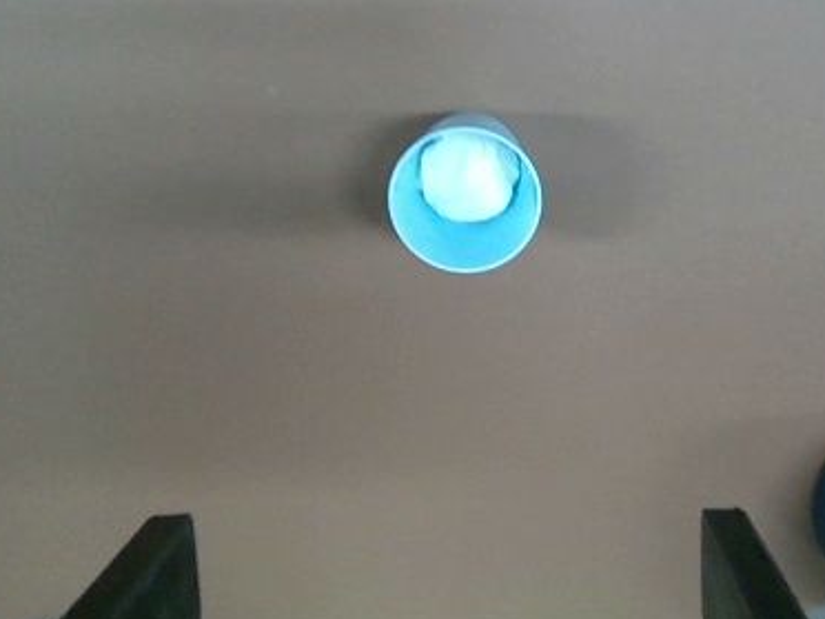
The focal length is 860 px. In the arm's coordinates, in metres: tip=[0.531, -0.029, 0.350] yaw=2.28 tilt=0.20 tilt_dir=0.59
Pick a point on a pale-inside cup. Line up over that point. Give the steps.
Pale-inside cup: at (469, 194)
Going straight down, the gripper lands at: (496, 133)
Error right in the picture ≈ -0.016 m
Error up in the picture ≈ -0.037 m
Picture right, in the arm's axes = (cos(yaw), sin(yaw)) = (cos(2.28), sin(2.28)) = (-0.651, 0.759)
Picture up, in the arm's axes = (-sin(yaw), cos(yaw)) = (-0.759, -0.651)
Move = error right × picture right + error up × picture up = -0.016 × (-0.651, 0.759) + (-0.037) × (-0.759, -0.651) = (0.038, 0.012) m
Target = tip + move = (0.531, -0.029) + (0.038, 0.012) = (0.569, -0.017) m
Length of the move = √(0.038² + 0.012²) = 0.040 m
Already lined up (within 0.02 m)? 0.040 ≥ 0.02, so no
